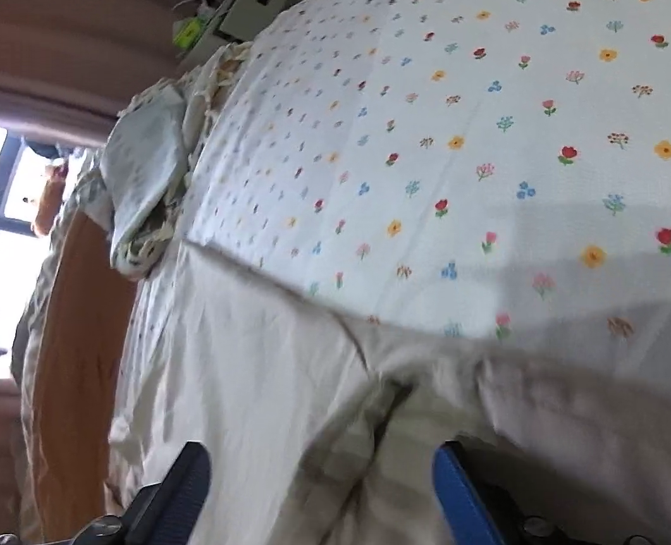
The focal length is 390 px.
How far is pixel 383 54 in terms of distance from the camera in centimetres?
21.7

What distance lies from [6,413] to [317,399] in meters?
1.58

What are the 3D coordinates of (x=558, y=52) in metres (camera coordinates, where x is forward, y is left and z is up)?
(0.123, -0.090, 0.096)

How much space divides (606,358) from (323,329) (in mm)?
115

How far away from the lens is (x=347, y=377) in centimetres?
14.6

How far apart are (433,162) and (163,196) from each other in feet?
1.24

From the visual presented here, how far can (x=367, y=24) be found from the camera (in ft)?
0.80

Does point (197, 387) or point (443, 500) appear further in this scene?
point (197, 387)

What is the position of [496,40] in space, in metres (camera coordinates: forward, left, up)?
(0.151, -0.075, 0.114)

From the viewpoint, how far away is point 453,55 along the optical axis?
0.559ft

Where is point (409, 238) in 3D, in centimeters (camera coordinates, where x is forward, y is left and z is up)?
(15.8, -3.0, 1.4)

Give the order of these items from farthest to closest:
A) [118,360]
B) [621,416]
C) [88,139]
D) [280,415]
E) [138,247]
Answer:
[88,139], [118,360], [138,247], [280,415], [621,416]

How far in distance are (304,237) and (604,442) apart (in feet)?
0.58

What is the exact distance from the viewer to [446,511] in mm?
86

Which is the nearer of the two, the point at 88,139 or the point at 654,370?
the point at 654,370

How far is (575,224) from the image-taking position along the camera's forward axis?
10.6cm

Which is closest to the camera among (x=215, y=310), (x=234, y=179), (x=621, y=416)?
(x=621, y=416)

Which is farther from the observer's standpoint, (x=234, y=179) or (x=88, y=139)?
(x=88, y=139)

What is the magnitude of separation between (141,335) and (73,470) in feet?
1.30

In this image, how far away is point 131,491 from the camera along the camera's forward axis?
397 mm

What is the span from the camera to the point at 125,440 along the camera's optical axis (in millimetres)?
404

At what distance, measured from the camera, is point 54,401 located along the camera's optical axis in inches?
22.89

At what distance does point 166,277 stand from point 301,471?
1.144ft
